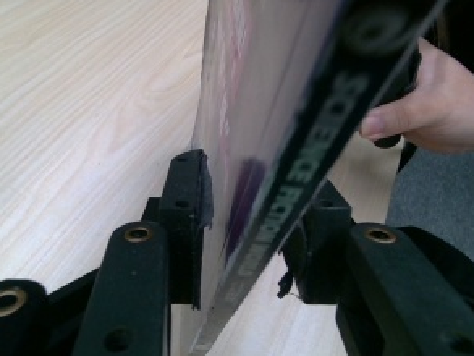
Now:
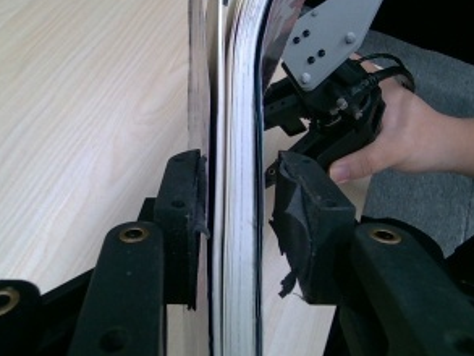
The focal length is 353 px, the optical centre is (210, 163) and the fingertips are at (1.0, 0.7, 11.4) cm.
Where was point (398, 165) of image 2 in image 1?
[438, 124]
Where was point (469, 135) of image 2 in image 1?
out of view
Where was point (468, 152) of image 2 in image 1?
out of view
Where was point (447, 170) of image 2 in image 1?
out of view
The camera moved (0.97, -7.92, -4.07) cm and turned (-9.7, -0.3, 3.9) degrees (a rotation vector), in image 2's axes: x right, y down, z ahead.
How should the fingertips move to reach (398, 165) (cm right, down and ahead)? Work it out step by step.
In image 1: (438, 124)
Lens distortion: small
Corrected for the turn = (438, 124) rotated by (9.7, 0.3, -3.9) degrees = (444, 45)
Parallax in y = 45 - 165 = -120 px
Pixels from centre = 45 - 163 = -118 px
Depth = (focal length * move down - pixels from centre * move ahead) / parallax = (353 * (-7.92) - (-118) * (-4.07)) / (-120) = (-2795.76 - 480.26) / (-120) = -3276.02 / (-120) = 27.3 cm
Right of the camera ≈ 14.7 cm
Down from the camera ≈ 0.2 cm
Offset = (right, down, depth) - fingertips = (14.7, 0.2, 27.3) - (1.0, 0.7, 11.4) = (13.7, -0.5, 15.9) cm
If I closed now, would that point be between the fingertips? no
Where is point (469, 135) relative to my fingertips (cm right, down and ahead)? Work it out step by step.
In image 1: out of view, so can't triangulate
Estimated depth ≈ 28.1 cm
Right of the camera ≈ 21.0 cm
Down from the camera ≈ -2.3 cm
Offset = (right, down, depth) - fingertips = (21.0, -2.3, 28.1) - (1.0, 0.7, 11.4) = (20.0, -3.0, 16.7) cm
If I closed now, would that point be between the fingertips? no
